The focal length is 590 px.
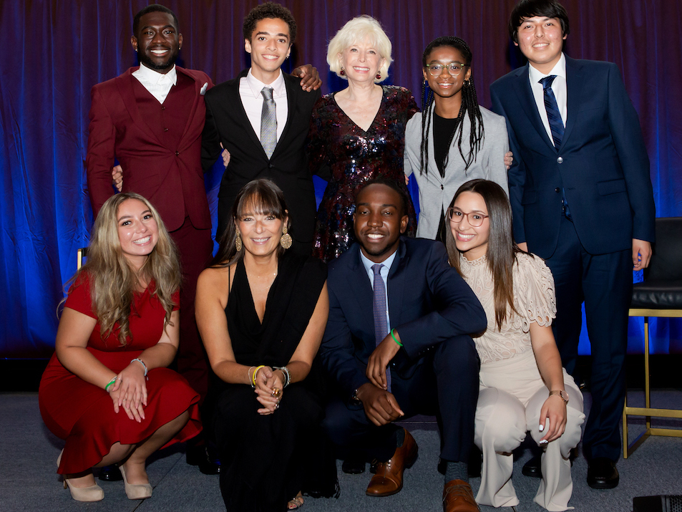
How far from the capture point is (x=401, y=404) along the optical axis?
219cm

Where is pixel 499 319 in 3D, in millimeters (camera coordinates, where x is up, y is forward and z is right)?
(-232, 2169, 585)

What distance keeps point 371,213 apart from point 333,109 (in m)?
0.69

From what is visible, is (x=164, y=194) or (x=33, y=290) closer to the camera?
(x=164, y=194)

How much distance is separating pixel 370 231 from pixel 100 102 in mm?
1414

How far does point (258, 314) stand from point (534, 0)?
169 cm

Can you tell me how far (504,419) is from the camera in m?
2.01

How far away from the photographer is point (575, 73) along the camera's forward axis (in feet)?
7.88

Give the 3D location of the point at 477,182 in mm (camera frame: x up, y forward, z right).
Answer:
(283, 2266, 526)

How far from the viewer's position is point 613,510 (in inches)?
80.2

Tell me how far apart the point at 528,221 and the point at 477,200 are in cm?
39

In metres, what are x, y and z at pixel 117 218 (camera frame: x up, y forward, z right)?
(0.15, 2.37, -0.89)

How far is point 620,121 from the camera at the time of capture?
2324mm

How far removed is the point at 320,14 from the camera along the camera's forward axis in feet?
15.1

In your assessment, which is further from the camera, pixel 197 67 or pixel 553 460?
pixel 197 67

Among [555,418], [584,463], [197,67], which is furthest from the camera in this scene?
[197,67]

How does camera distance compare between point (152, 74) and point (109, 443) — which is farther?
point (152, 74)

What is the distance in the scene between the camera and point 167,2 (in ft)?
15.1

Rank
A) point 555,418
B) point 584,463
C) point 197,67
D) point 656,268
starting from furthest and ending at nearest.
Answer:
point 197,67 > point 656,268 > point 584,463 > point 555,418

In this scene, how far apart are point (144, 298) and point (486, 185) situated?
143cm

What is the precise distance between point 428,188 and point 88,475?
5.76 feet

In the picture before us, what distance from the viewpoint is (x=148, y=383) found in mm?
2249

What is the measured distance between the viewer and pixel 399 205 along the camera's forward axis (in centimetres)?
225
